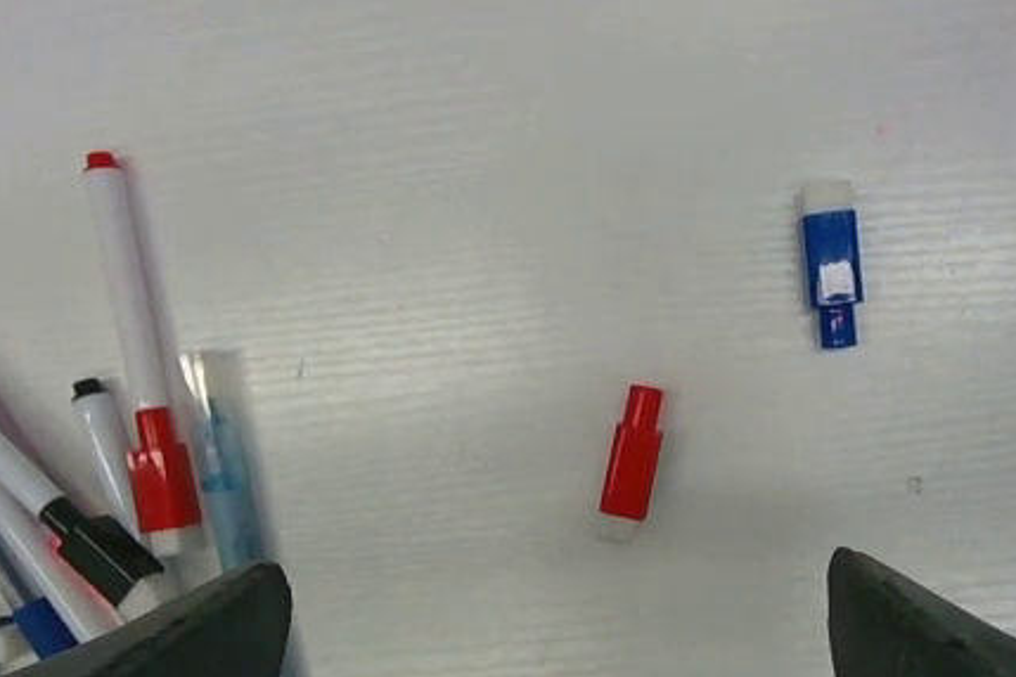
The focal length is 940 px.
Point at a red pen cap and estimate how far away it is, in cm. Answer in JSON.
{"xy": [638, 439], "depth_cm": 23.5}
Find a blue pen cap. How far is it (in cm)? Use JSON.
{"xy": [827, 204], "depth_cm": 23.4}
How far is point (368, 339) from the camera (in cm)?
25.2
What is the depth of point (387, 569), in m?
0.257
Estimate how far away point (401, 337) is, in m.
0.250
